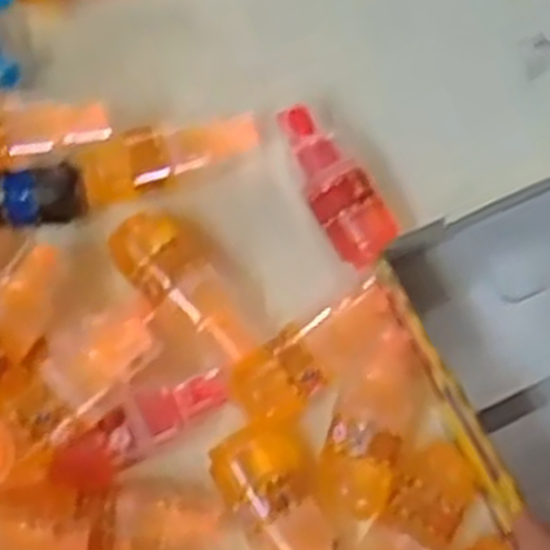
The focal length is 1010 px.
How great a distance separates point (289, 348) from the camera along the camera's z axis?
41.9 cm

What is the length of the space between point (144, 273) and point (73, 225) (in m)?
0.051

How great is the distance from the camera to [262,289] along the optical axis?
452 mm

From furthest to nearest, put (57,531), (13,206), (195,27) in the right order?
(195,27)
(13,206)
(57,531)

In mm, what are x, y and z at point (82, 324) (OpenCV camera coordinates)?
(-81, 21, 425)

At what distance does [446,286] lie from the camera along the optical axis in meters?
0.446

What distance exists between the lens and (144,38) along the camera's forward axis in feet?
1.553

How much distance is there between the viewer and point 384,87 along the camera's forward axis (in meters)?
0.473

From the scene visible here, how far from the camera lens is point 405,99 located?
472 millimetres

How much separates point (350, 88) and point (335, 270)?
3.45 inches

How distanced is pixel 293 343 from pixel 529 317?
0.106 m

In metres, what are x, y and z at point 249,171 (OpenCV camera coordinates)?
(-0.012, -0.047, 0.459)

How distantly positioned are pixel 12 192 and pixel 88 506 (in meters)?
0.134

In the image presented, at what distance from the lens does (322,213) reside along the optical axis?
434 millimetres

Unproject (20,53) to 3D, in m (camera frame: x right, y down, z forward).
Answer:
(-0.115, -0.100, 0.455)

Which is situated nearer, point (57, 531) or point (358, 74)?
point (57, 531)

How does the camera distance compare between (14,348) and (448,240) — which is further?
(448,240)

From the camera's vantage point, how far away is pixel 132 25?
0.476 m

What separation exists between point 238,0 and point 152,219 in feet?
0.411

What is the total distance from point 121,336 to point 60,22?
16.1 centimetres

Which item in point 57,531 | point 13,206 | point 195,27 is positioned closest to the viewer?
point 57,531

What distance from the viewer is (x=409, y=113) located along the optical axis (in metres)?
0.471
